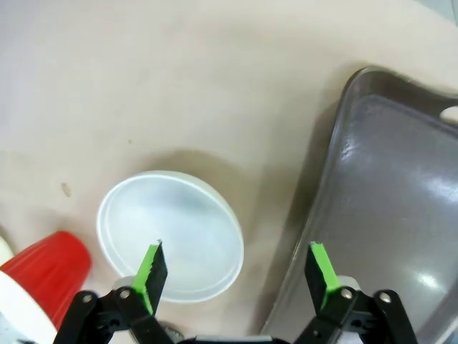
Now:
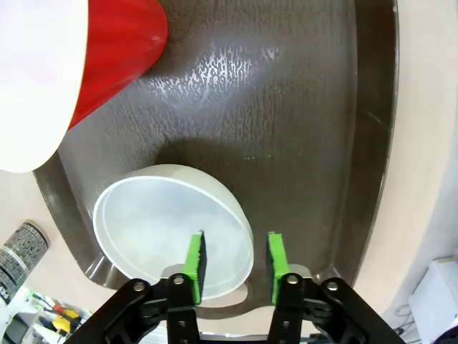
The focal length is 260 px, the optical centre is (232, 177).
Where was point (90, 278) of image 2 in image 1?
out of view
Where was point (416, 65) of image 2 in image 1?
out of view
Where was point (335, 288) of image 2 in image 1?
on the gripper
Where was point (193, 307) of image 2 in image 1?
on the gripper
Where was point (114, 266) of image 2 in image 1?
out of view
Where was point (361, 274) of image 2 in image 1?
out of view
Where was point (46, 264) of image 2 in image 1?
out of view
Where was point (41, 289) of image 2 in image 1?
out of view
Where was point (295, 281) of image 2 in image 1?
on the gripper
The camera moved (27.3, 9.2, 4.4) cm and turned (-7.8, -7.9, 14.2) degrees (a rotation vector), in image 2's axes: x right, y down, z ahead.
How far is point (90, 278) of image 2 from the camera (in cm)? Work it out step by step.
Same point in image 1: out of view, so can't triangulate
Depth by eye ≈ 25.4 cm
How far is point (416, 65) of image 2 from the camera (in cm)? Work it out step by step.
Same point in image 1: out of view, so can't triangulate
Depth by eye ≈ 13.6 cm
